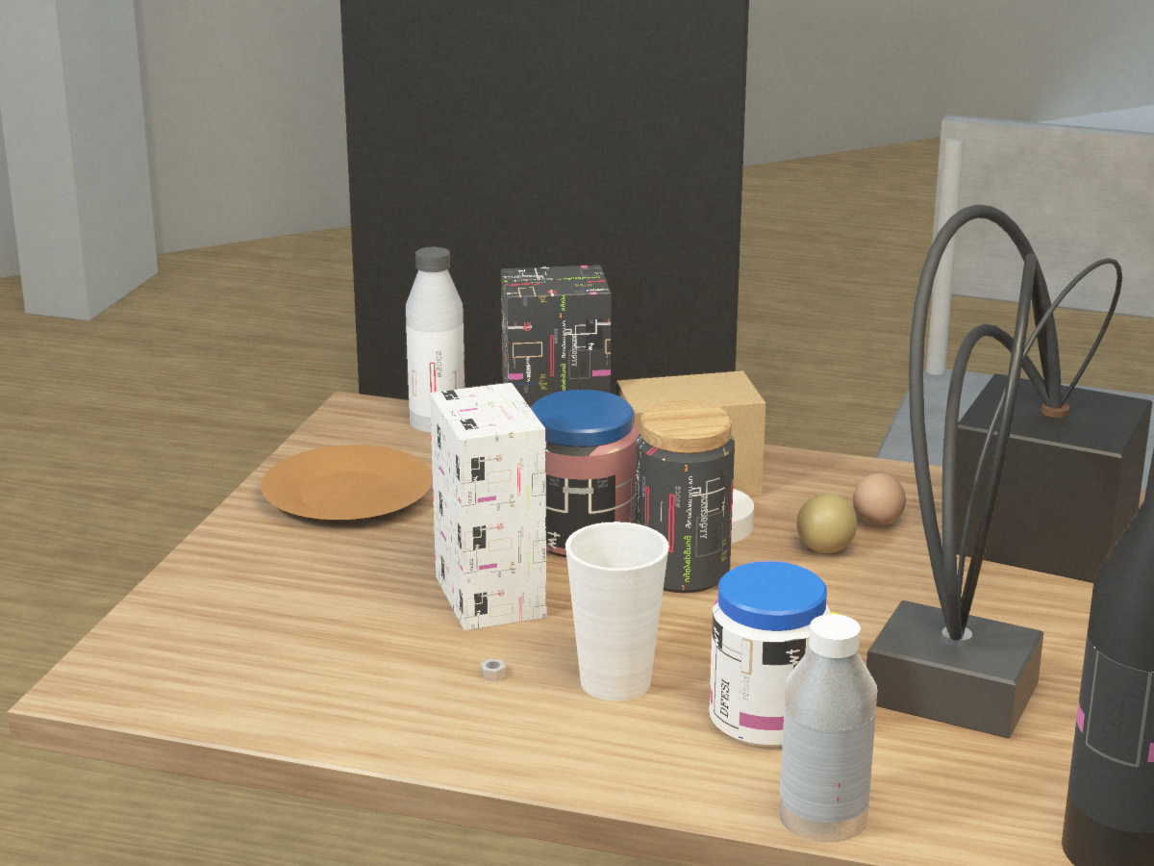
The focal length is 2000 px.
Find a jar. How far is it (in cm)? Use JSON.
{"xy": [760, 646], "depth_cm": 129.9}
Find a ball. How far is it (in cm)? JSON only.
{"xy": [879, 499], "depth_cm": 160.5}
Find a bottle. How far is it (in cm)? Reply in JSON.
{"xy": [433, 334], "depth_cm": 175.6}
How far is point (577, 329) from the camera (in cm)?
163.5
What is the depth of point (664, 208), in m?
3.55
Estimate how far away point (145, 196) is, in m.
4.62
